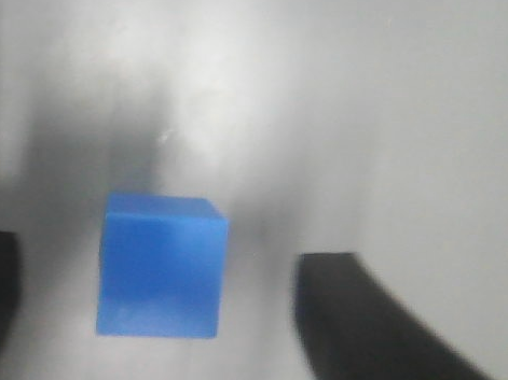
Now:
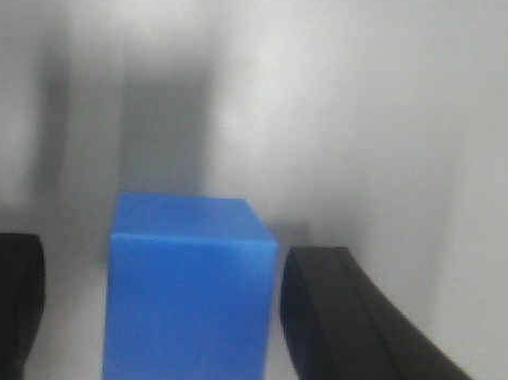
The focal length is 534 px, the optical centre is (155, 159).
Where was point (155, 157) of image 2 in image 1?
[137, 165]
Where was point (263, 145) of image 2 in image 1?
[221, 156]
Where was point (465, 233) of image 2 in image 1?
[378, 226]
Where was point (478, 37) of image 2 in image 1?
[381, 75]
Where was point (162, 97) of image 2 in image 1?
[143, 118]
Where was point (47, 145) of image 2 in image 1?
[53, 155]
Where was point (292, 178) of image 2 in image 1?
[244, 181]
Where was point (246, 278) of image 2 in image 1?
[205, 248]
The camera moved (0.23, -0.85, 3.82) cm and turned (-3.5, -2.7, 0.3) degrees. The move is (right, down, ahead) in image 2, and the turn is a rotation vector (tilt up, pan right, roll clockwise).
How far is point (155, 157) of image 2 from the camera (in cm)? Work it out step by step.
Match in image 1: (137, 165)
Lens distortion: small
With the camera's turn undone = (137, 165) rotated by (3.5, 2.7, -0.3) degrees = (162, 132)
Disparity in y = 132 - 157 = -25 px
Pixels from centre = 132 - 159 = -27 px
Depth = (focal length · move down - pixels from centre · move ahead) / disparity = (534 · (-0.85) - (-27) · 3.82) / (-25) = (-453.9 - (-103.14)) / (-25) = -350.76 / (-25) = 14.0 cm
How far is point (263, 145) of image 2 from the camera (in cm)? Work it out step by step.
Match in image 1: (221, 156)
Lens distortion: small
With the camera's turn undone = (221, 156) rotated by (3.5, 2.7, -0.3) degrees = (247, 123)
Disparity in y = 123 - 145 = -22 px
Pixels from centre = 123 - 159 = -36 px
Depth = (focal length · move down - pixels from centre · move ahead) / disparity = (534 · (-0.85) - (-36) · 3.82) / (-22) = (-453.9 - (-137.52)) / (-22) = -316.38 / (-22) = 14.4 cm
